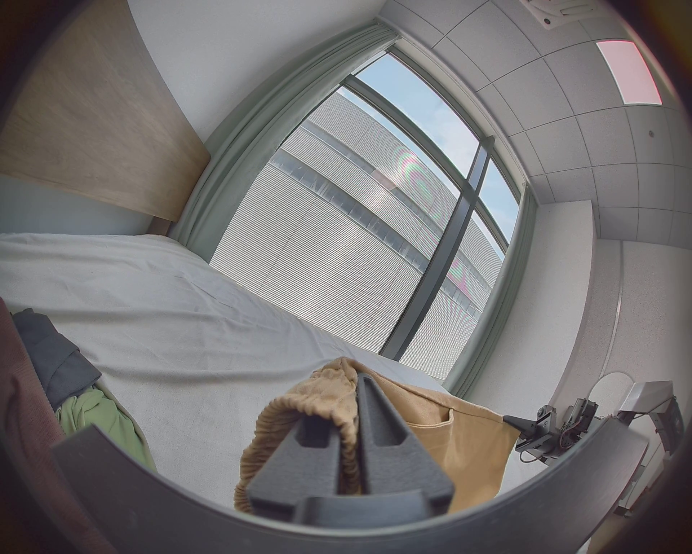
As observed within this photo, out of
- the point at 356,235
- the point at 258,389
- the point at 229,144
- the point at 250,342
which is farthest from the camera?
the point at 356,235

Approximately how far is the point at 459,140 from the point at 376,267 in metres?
1.656

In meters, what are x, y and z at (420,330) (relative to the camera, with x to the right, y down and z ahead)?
(0.588, 0.418, 1.370)

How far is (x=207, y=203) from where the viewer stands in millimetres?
764

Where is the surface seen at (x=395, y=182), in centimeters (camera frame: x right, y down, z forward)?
(37.2, -70.6, 128.1)

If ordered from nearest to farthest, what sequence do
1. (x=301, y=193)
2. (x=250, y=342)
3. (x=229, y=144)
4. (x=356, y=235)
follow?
(x=250, y=342) < (x=229, y=144) < (x=301, y=193) < (x=356, y=235)

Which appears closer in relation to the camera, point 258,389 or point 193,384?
point 193,384

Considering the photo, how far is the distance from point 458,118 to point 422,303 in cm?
203.4

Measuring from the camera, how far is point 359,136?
3.776 ft

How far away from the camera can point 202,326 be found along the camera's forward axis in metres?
0.368

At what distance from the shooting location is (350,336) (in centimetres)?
128.7

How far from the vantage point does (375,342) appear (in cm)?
137.5

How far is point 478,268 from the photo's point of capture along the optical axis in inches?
61.79

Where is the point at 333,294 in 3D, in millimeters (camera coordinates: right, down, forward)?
(-78, 111, 1204)

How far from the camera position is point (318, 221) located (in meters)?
1.120

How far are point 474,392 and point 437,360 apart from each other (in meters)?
0.640

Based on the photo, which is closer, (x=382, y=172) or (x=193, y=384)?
(x=193, y=384)

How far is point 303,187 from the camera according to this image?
1067 mm

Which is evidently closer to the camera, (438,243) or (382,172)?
(382,172)

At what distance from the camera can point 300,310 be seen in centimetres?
113.6

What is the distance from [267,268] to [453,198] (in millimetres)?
1672

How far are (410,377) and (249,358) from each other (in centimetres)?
95.6

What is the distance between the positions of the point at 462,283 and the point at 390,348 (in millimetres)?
862
